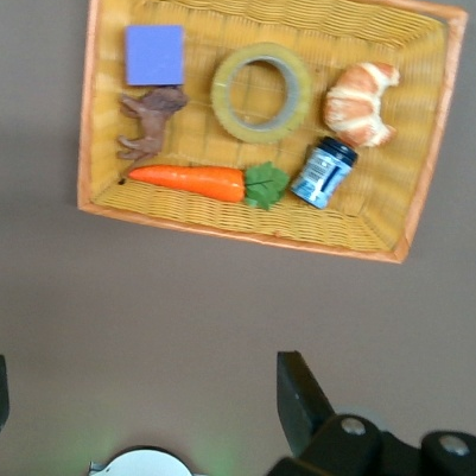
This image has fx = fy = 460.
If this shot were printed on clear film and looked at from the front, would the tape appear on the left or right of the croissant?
Left

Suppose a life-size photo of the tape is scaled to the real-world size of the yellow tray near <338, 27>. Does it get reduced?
No

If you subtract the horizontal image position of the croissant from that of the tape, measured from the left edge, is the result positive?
No

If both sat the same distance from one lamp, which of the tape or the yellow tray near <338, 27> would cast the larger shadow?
The yellow tray

